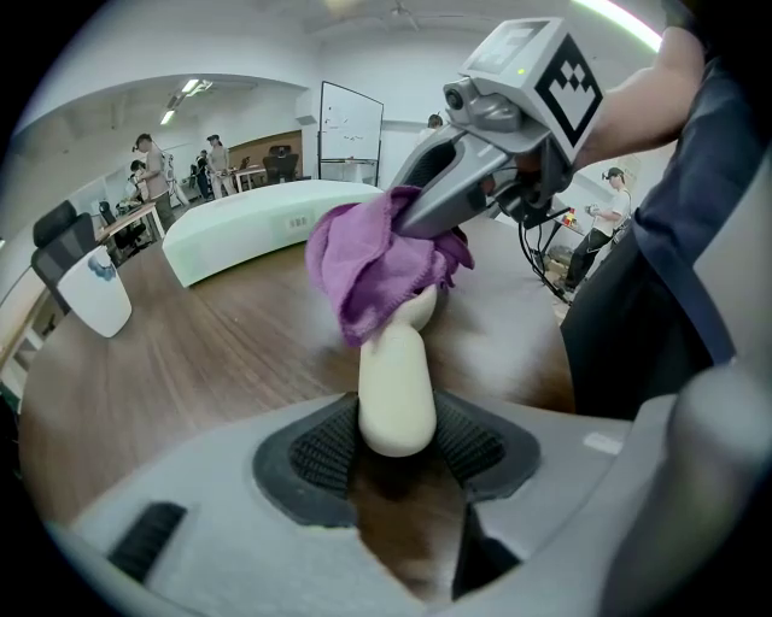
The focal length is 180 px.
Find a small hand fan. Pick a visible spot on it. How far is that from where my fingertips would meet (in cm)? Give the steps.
Where the fingertips would meet: at (404, 388), depth ≈ 11.0 cm
Small hand fan: at (397, 387), depth ≈ 8.8 cm
Ahead = object depth - fingertip depth = 8.8 - 11.0 = -2.2 cm
Right of the fingertips ≈ -0.5 cm
Down from the fingertips ≈ -1.1 cm
Distance = √(ahead² + right² + down²) = √((-2.2)² + (-0.5)² + (-1.1)²) = 2.5 cm
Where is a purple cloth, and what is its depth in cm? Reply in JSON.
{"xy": [376, 264], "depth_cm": 11.2}
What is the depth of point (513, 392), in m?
0.118
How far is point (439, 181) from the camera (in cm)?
11.2
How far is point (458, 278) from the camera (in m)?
0.223
